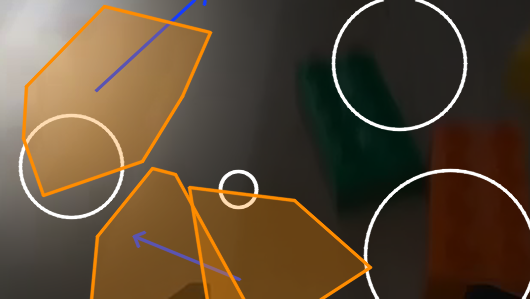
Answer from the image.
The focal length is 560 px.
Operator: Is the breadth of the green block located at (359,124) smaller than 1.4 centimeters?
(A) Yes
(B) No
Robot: B
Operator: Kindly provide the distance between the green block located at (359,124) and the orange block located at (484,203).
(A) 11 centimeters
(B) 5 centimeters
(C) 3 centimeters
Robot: B
